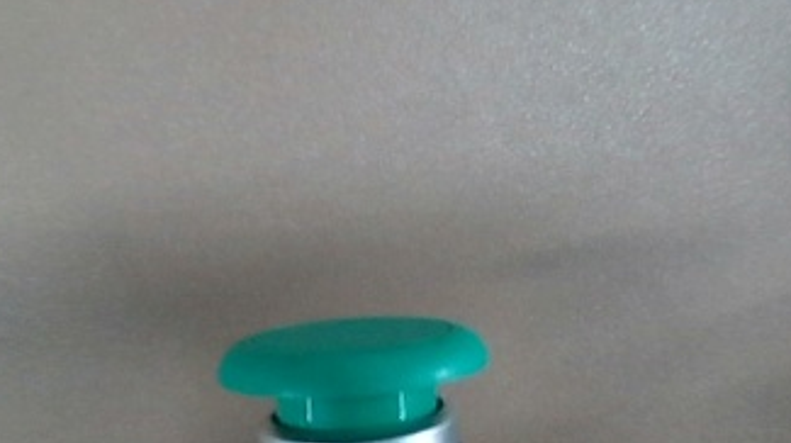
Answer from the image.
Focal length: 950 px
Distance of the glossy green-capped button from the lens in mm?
Approximately 126 mm

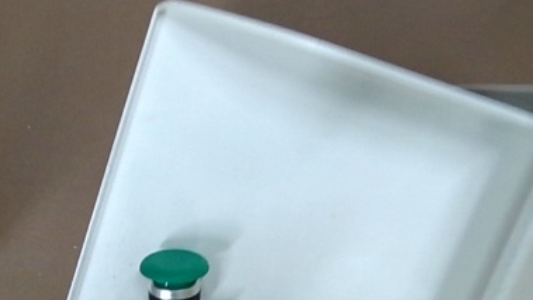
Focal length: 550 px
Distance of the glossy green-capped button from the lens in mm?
Approximately 302 mm

